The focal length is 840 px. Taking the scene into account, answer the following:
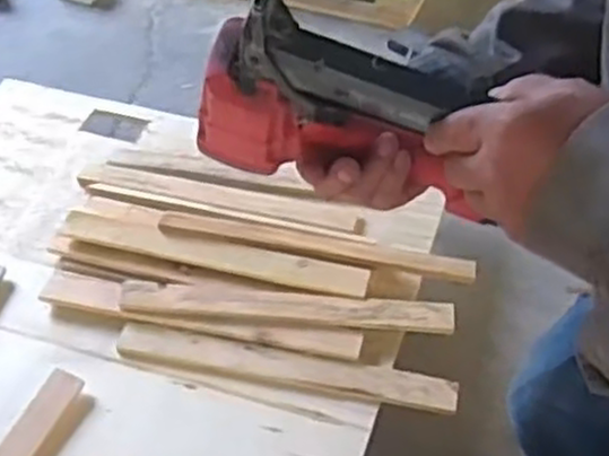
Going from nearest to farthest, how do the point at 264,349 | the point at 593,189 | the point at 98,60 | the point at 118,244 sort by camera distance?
1. the point at 593,189
2. the point at 264,349
3. the point at 118,244
4. the point at 98,60

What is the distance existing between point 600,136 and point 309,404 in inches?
39.12

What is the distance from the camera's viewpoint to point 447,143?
1.689ft

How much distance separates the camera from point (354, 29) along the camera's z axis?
225.9cm

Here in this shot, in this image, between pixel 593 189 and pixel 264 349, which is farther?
pixel 264 349

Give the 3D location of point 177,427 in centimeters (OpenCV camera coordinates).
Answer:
(-20.7, 32.6, 133.2)

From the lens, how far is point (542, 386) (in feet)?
3.16

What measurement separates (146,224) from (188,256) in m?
0.12

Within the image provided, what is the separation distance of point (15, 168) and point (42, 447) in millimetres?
702

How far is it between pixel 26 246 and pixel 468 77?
113.9 cm

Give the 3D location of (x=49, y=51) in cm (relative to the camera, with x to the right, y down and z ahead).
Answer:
(-68.9, -47.0, 228.6)

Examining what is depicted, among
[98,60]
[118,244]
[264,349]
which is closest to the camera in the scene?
[264,349]

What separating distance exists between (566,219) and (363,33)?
1.87 meters

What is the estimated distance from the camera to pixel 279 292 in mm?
1490

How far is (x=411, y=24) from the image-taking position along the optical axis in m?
2.25

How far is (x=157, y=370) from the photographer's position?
1.41 metres

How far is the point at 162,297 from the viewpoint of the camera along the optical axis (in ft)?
4.84

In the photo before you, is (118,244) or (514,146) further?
(118,244)

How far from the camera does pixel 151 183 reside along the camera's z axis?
5.562ft

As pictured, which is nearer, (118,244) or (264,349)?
(264,349)

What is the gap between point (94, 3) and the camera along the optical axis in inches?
93.60

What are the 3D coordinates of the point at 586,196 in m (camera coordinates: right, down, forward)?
(0.148, -0.015, 0.446)

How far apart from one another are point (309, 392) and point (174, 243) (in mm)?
391
